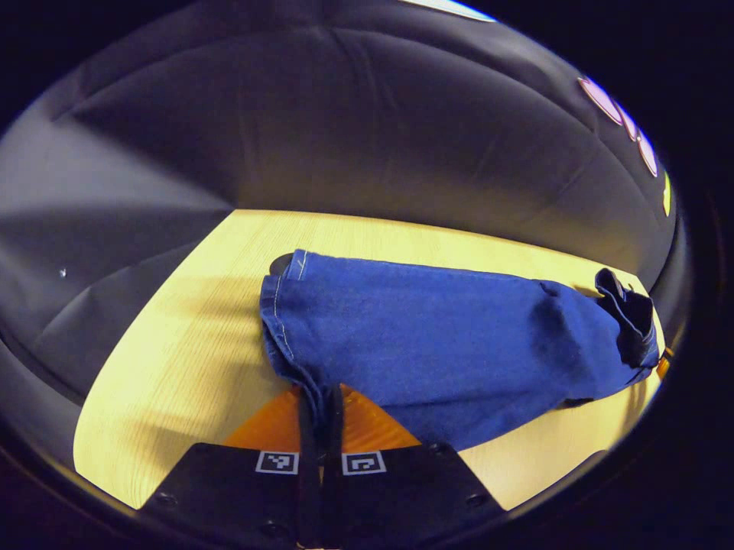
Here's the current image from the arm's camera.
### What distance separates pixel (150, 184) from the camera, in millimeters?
206 millimeters

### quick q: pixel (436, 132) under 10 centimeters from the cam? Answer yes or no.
no

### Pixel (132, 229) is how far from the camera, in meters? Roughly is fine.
0.22 meters

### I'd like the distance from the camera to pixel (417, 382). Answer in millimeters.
155 millimeters

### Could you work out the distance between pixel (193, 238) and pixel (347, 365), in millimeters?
319 millimeters

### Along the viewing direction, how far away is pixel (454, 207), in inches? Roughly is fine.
12 inches

